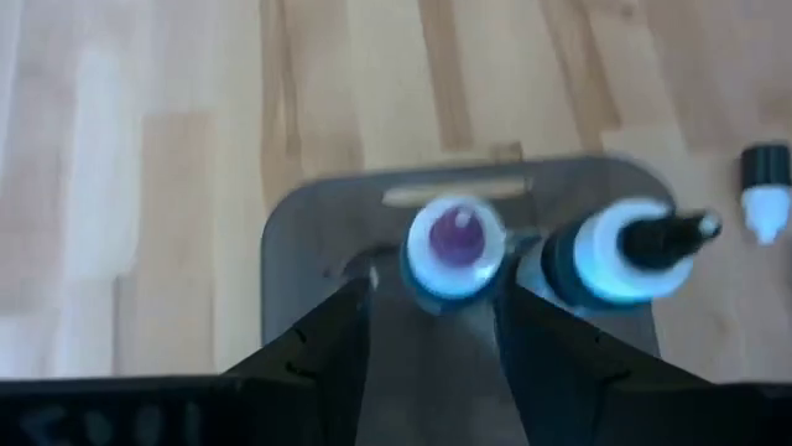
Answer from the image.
To line the hand up with the small grey tray located at 438,397, how far left or right, and how far up or down in centimeters? Reply in plain English.
Answer:
0.9 cm to the right and 9.5 cm down to line up with the small grey tray located at 438,397.
Relative to the TCP, is the white cap located at 765,198 off to the right? Reply YES or NO.
Answer:
YES
distance from camera to the white cap located at 765,198 in centimeters? Answer in a sentence.
Answer:
That's 19.9 cm.
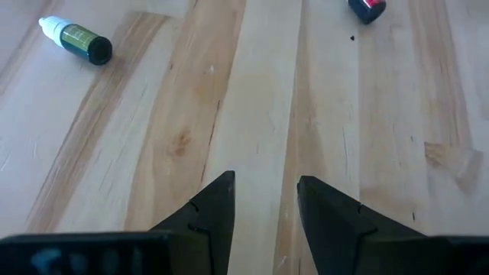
To line the hand up with the white cap located at 53,24, how far left or right, and how far up or down in centimeters? Reply in plain English.
Answer:
14.1 cm to the left and 7.3 cm up to line up with the white cap located at 53,24.
distance from camera to the white cap located at 53,24 in centimeters? Answer in a sentence.
Answer:
That's 16.5 cm.
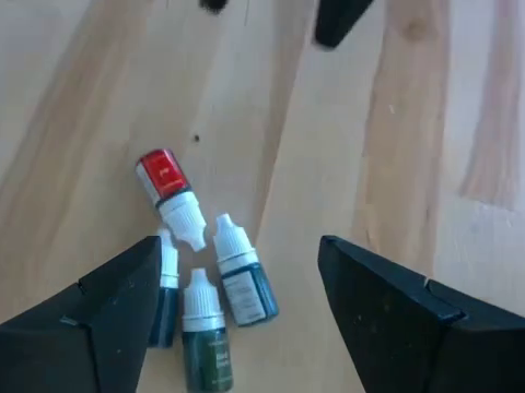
distance from camera to the small white-tipped bottle located at 244,278 in centimeters? Answer in a sentence.
Answer:
That's 14.9 cm.
